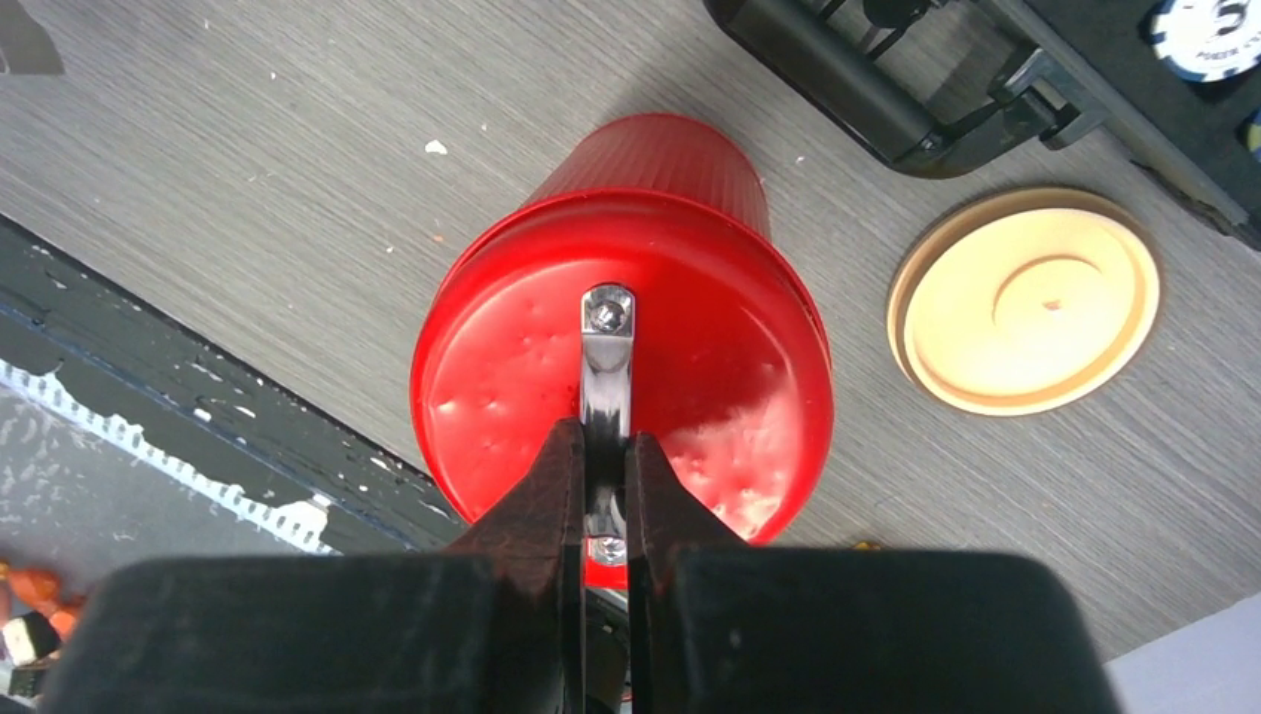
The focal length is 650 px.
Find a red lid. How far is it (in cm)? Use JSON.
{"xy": [733, 371], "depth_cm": 14.3}
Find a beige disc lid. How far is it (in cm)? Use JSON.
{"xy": [1026, 283], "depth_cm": 28.7}
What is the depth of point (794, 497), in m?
0.156
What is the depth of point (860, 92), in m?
0.249
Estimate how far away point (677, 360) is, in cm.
14.3
